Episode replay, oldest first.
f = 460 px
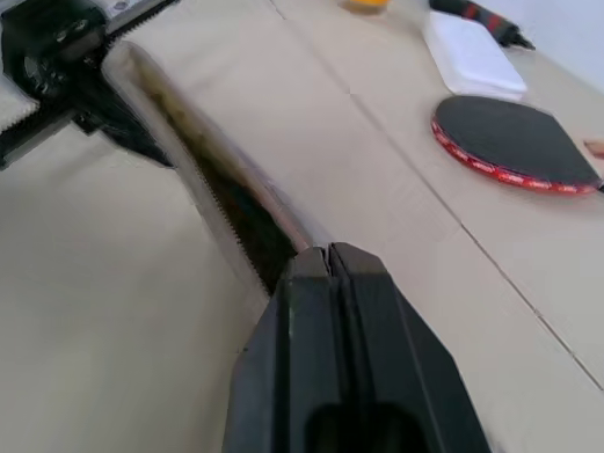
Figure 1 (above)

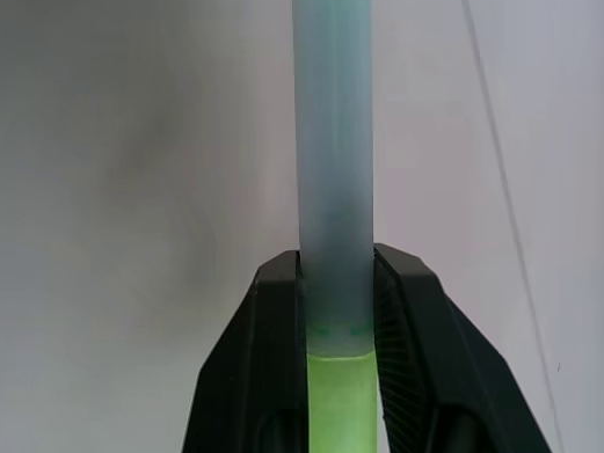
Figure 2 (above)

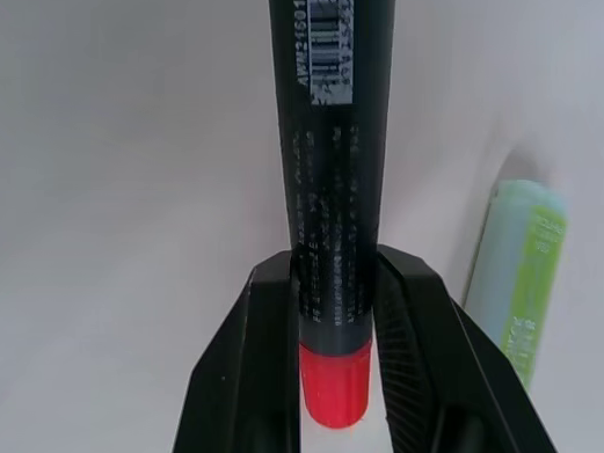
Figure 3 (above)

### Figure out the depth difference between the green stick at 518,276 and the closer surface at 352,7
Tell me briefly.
Estimated 3.0 inches.

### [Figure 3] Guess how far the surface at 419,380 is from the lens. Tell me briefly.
Somewhere near 2.5 inches.

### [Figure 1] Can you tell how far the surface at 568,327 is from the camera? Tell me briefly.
10.7 inches, roughly.

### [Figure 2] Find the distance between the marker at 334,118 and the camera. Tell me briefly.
It's 3.2 inches away.

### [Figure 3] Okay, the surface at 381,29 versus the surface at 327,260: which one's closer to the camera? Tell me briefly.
The surface at 381,29 is in front.

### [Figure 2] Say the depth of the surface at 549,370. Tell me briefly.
About 9.1 inches from the camera.

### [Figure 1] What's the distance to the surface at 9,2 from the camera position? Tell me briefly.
Maybe 8.1 inches.

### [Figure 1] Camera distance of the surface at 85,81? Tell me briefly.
8.5 inches.

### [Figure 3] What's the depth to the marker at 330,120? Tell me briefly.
It's 2.6 inches away.

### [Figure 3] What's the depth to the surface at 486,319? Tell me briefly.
5.4 inches.

